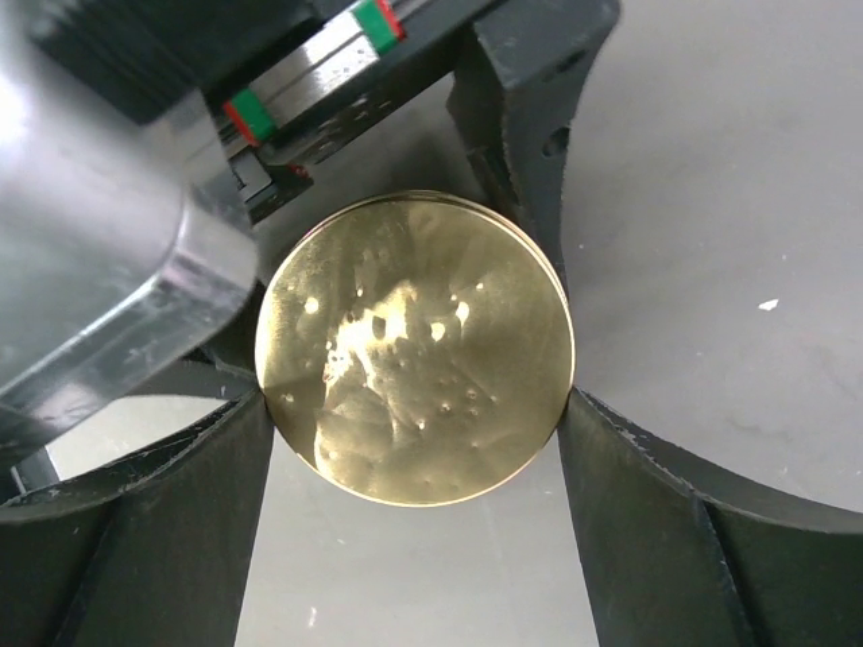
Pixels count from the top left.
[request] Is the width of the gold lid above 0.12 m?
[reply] No
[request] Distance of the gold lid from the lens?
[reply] 0.131 m
